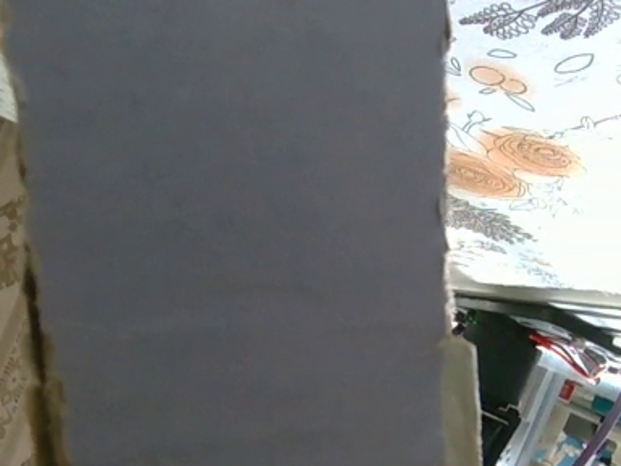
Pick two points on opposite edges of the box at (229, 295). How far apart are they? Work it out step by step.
Real size ≈ 3.3 cm
Edges: (38, 296), (445, 295)
Apparent size = √((445 − 38)² + (296 − 295)²) = 407 px
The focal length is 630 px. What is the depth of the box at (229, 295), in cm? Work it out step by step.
Distance from the camera = focal length × real size ÷ apparent size = 630 × 3.3 ÷ 407 = 5.1 cm
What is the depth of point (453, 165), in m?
0.217
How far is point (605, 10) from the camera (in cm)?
10.6
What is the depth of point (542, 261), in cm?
29.5
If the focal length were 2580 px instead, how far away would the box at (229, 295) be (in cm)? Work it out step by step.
Distance from the camera = focal length × real size ÷ apparent size = 2580 × 3.3 ÷ 407 = 20.9 cm
